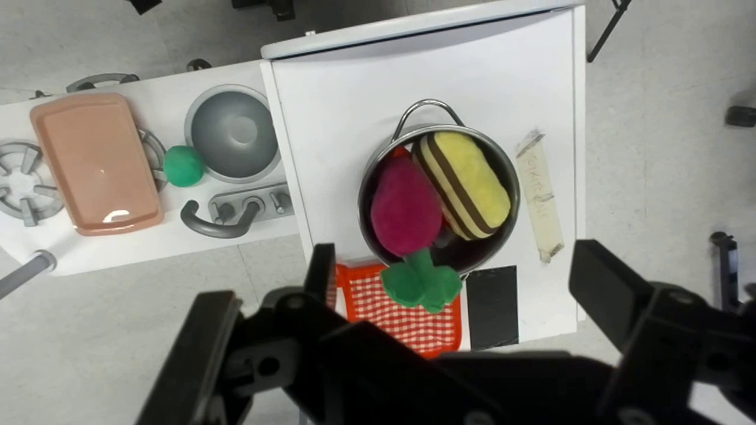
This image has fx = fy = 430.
how wide would u say the pink tray is
Give it in centimeters. approx. 15.1 centimetres
closest to cam between the green ball and the red checked mat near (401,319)? the red checked mat
Please, the length of the pink tray (centimeters)? approx. 22.8 centimetres
Which is closer to the camera if you compare the grey faucet and the magenta toy? the magenta toy
